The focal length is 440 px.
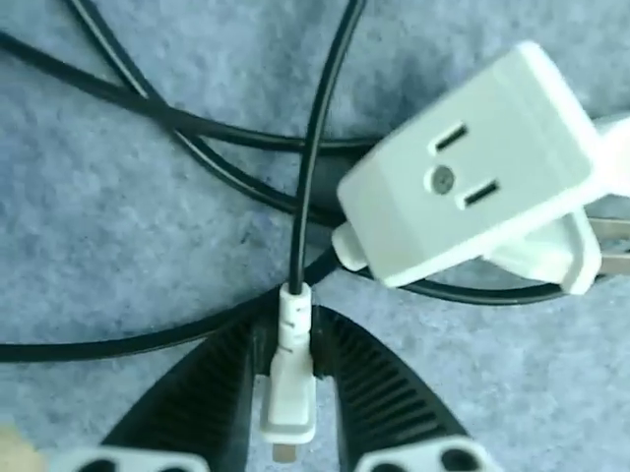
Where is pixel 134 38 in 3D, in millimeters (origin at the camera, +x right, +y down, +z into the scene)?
(-43, -44, 99)

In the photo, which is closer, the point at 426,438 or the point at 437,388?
the point at 426,438

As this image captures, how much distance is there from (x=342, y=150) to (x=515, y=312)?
7.2cm

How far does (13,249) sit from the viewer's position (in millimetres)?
118

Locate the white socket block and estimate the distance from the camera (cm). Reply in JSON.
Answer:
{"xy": [463, 181], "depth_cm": 8.4}

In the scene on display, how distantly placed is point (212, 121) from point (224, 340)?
0.052 m

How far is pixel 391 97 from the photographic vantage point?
10.7cm

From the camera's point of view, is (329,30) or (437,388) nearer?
(329,30)

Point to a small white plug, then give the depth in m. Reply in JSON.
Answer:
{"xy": [290, 388], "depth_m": 0.112}

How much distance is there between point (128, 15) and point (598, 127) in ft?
0.360

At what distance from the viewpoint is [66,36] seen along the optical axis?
9.9cm

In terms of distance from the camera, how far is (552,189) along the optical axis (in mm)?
76

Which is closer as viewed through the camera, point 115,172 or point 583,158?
point 583,158

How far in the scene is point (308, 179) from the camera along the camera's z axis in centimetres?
9.9

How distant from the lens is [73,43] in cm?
9.9

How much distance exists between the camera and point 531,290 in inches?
4.79

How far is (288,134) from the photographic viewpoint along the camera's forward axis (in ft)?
0.357

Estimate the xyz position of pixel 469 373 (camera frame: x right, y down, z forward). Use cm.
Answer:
(4.5, 4.3, 14.1)
